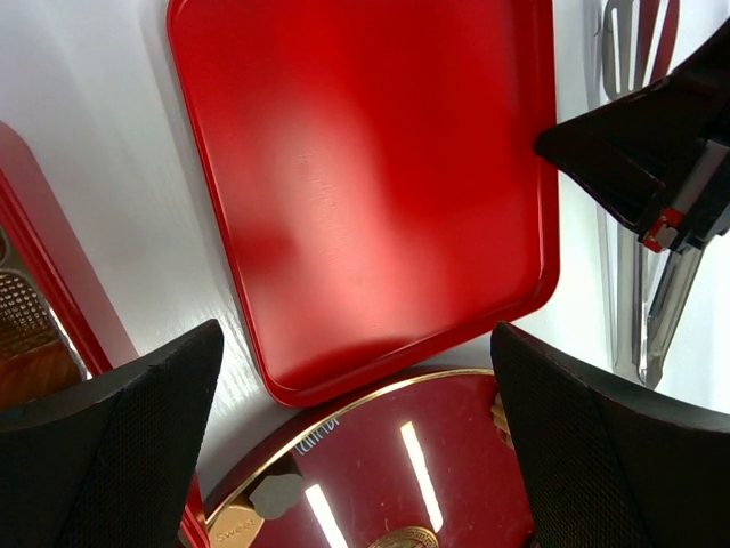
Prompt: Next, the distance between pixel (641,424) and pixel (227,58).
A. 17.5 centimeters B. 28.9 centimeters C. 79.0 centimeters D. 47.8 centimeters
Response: A

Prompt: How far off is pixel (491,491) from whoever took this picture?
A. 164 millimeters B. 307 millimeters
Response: B

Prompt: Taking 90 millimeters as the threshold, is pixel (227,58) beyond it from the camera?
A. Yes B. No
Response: A

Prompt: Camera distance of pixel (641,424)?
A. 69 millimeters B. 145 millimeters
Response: A

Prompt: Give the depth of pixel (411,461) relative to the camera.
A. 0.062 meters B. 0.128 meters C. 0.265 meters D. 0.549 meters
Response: C

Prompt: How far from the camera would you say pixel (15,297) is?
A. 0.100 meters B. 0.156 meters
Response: B

